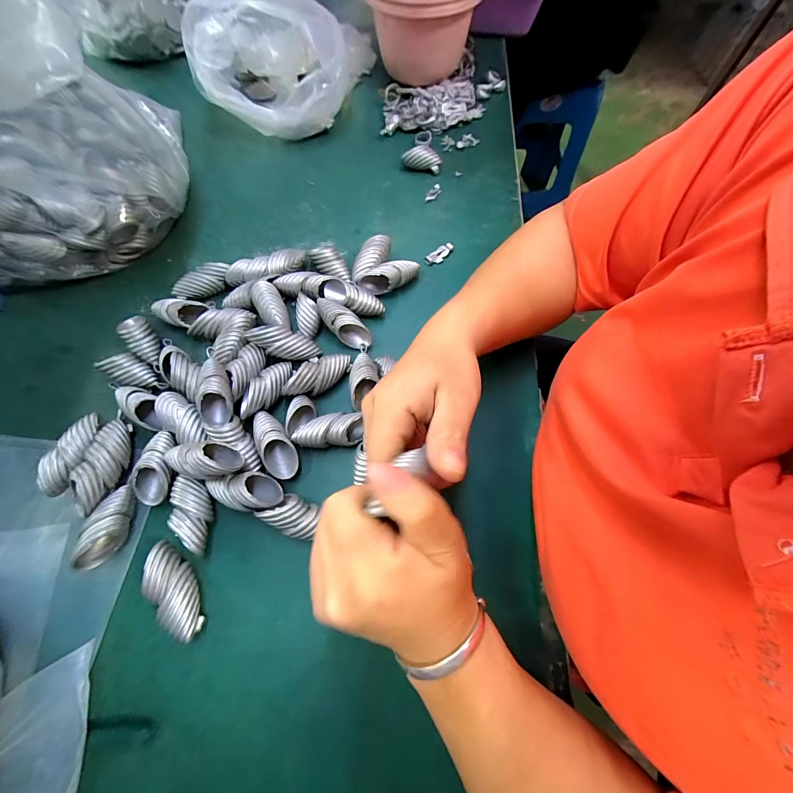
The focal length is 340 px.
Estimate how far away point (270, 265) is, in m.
0.34
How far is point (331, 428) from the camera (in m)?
0.27
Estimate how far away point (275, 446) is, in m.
0.26
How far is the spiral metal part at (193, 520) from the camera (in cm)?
25.3
